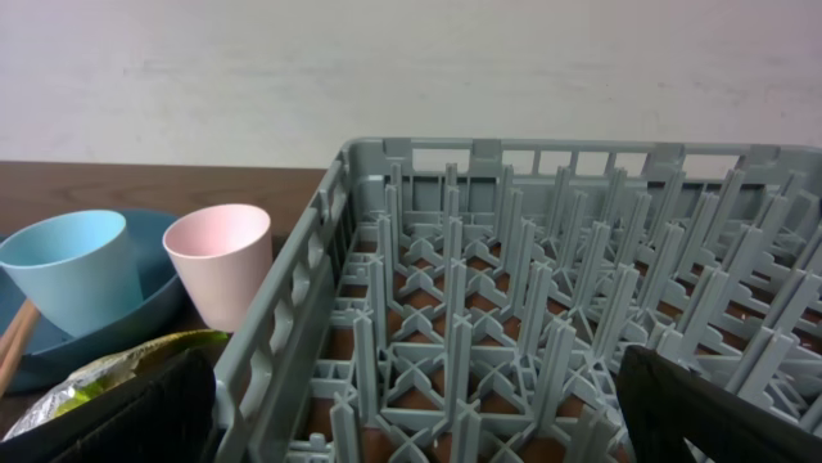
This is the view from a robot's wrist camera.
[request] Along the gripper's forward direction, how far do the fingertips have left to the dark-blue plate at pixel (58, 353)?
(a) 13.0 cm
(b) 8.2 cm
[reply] (a) 13.0 cm
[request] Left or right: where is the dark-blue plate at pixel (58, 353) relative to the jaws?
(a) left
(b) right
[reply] (a) left
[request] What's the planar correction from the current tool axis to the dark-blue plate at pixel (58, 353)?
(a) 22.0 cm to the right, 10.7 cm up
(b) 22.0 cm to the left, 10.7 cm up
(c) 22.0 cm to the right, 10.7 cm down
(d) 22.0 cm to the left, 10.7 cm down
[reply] (d) 22.0 cm to the left, 10.7 cm down
